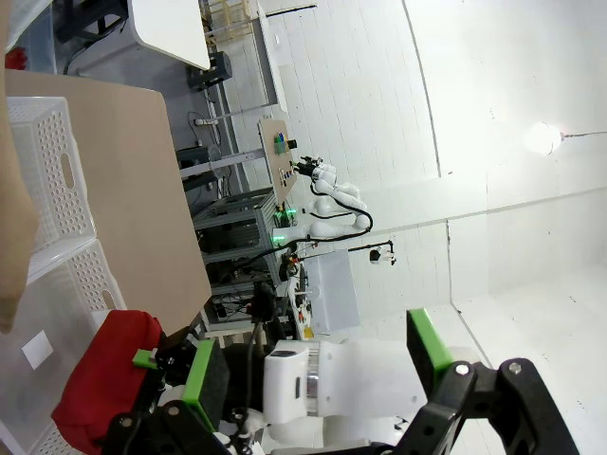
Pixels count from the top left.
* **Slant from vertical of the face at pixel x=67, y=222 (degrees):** 7
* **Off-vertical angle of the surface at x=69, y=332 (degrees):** 88
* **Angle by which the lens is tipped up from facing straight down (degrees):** 82
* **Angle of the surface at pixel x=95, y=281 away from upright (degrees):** 5
